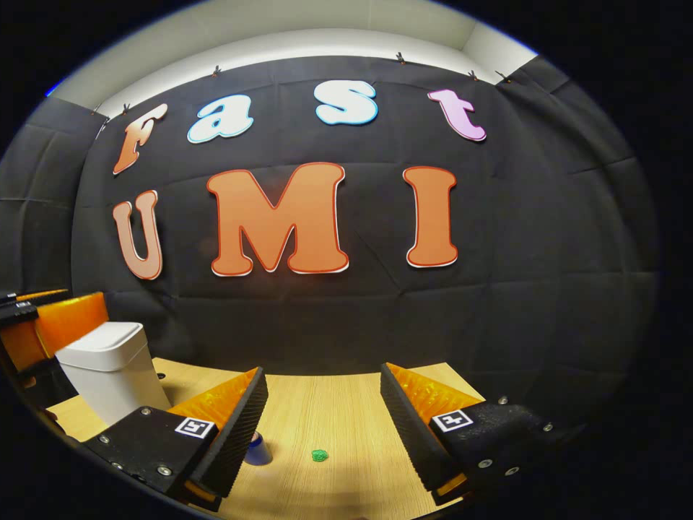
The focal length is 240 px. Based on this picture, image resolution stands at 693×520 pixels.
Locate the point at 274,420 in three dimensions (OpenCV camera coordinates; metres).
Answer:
(-0.145, 0.410, 0.383)

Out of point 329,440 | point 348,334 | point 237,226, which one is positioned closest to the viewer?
point 329,440

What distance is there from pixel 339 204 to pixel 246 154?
312 mm

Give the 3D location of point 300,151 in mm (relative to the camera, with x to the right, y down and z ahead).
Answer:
(-112, -330, 548)

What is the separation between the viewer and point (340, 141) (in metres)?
0.555

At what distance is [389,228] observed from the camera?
0.561 meters

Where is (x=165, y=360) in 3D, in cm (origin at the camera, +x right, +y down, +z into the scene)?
(-64.3, 41.7, 57.6)

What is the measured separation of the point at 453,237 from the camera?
22.68 inches

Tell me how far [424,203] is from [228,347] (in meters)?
0.712

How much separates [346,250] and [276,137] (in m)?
0.411

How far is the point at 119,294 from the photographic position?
0.487 m

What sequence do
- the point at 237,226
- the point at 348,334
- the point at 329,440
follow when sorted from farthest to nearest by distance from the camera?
1. the point at 348,334
2. the point at 237,226
3. the point at 329,440

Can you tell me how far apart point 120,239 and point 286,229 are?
602 millimetres

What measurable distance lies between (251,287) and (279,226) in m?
0.188

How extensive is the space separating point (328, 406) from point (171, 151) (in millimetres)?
976

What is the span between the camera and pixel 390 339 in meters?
0.598

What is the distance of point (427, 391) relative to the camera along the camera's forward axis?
100mm

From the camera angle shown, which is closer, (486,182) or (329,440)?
(329,440)

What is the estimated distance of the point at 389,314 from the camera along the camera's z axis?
58.5 cm

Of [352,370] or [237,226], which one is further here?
[352,370]

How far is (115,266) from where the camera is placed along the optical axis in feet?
1.603

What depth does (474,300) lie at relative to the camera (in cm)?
60.1
